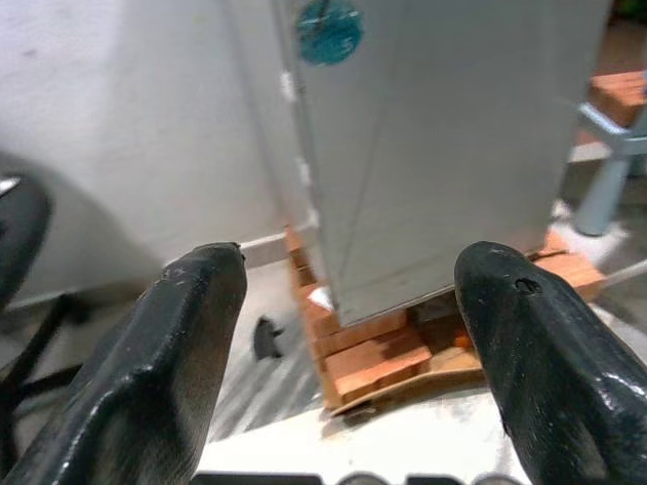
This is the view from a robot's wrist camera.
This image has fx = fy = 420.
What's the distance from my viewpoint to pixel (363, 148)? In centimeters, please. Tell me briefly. From the viewpoint of this photo, pixel (363, 148) is 55.7 centimeters away.
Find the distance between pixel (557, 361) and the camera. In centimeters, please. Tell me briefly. The depth of pixel (557, 361) is 6.3 centimeters.
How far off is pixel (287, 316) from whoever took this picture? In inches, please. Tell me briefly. The camera sees pixel (287, 316) at a depth of 41.9 inches.
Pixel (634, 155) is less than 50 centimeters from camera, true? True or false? false
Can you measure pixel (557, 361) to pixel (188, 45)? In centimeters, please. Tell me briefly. The 3D distance between pixel (557, 361) and pixel (188, 45) comes to 92.6 centimeters.
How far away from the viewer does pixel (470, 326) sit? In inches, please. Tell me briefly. Pixel (470, 326) sits 3.8 inches from the camera.
